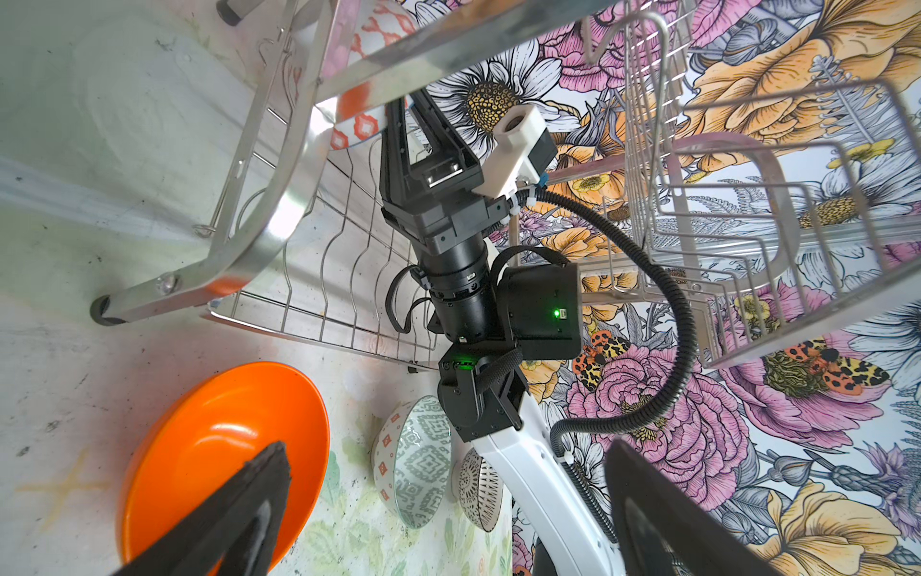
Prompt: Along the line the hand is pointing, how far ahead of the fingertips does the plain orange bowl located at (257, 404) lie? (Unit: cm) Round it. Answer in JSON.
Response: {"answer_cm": 10}

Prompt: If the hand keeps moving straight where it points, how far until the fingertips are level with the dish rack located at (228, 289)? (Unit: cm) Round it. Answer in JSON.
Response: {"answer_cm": 6}

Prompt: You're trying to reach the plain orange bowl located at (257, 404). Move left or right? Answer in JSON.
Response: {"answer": "left"}

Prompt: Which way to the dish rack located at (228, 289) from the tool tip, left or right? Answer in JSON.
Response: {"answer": "left"}

